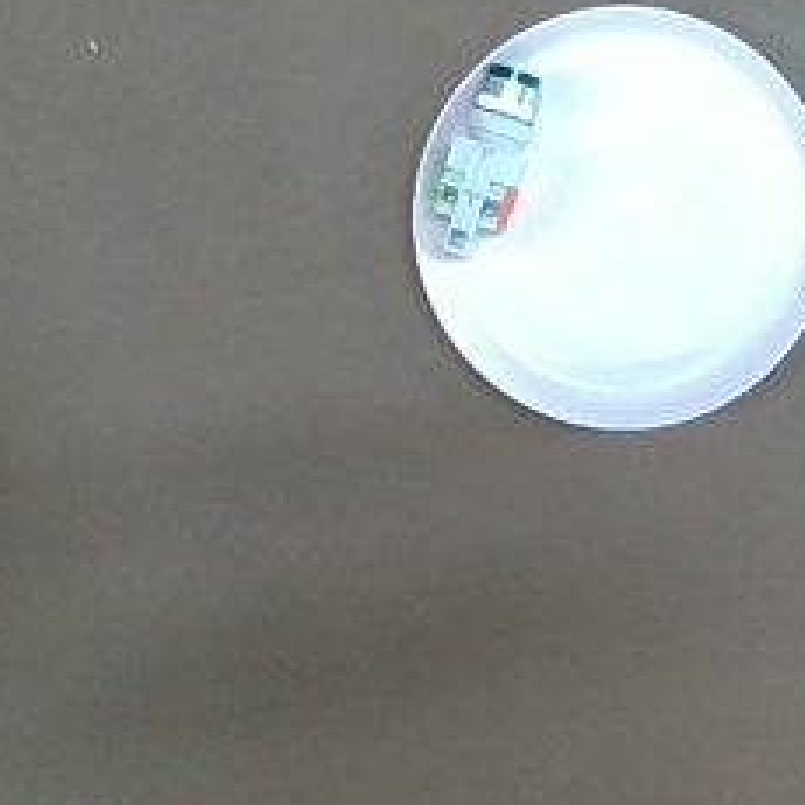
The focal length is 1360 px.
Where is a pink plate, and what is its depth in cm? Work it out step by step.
Pixel: (670, 257)
Edges: (624, 8), (624, 432)
Span in pixels = 432 - 8 = 424 px
Physical span ≈ 18.6 cm
Depth = focal length × physical span / span in pixels = 1360 × 18.6 / 424 = 59.7 cm
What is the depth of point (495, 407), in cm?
61.7
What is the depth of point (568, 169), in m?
0.606
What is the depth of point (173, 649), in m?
0.630
